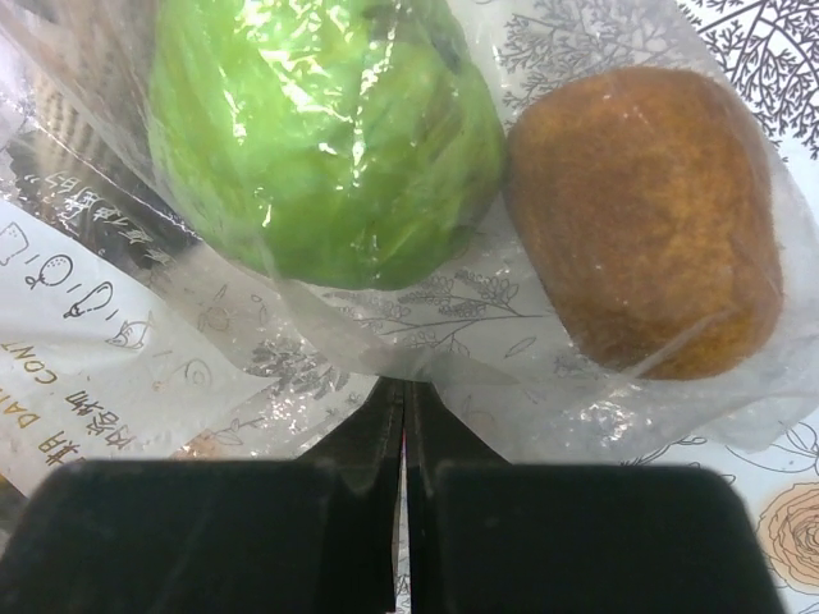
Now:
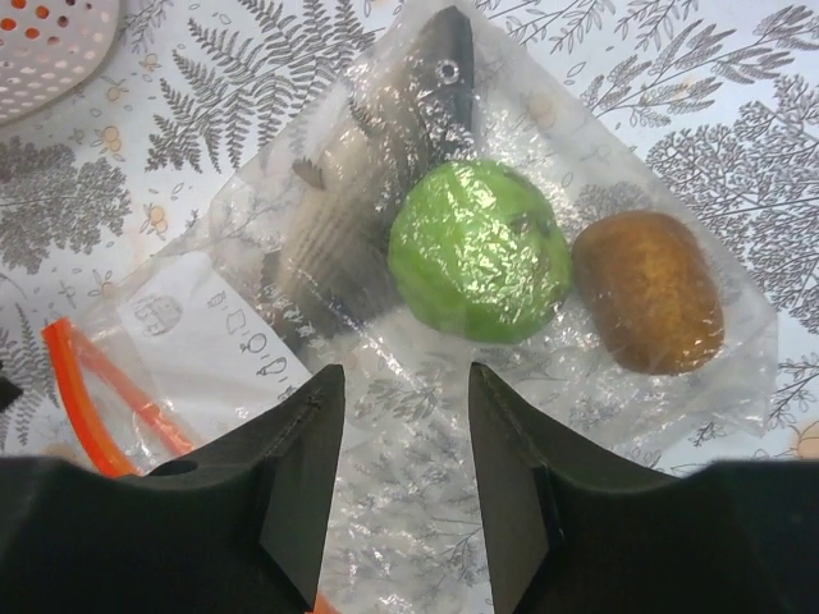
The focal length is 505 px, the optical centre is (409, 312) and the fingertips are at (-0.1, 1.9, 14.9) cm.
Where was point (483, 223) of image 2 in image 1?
[308, 12]
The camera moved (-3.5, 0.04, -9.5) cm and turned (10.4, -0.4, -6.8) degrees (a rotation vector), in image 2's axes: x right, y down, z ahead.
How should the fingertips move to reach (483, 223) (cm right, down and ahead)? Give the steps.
In image 1: (308, 12)
Lens distortion: small
Corrected for the turn = (308, 12) rotated by (-10.4, 0.4, 6.8) degrees = (348, 117)
Disparity in x = 348 - 483 = -135 px
Pixels from centre = 348 - 409 = -61 px
Depth = (focal length × move right - pixels from centre × move ahead) / disparity = (505 × (-3.5) - (-61) × (-9.5)) / (-135) = (-1767.5 - 579.5) / (-135) = -2347 / (-135) = 17.4 cm
Right of the camera = (x - centre x) × depth / focal length = (483 - 409) × 17.4 / 505 = 2.5 cm
Down from the camera = (y - centre y) × depth / focal length = (223 - 312) × 17.4 / 505 = -3.1 cm
Offset = (right, down, depth) - fingertips = (2.5, -3.1, 17.4) - (-0.1, 1.9, 14.9) = (2.6, -5.0, 2.5) cm
Would closing now pinch that exact spot? no
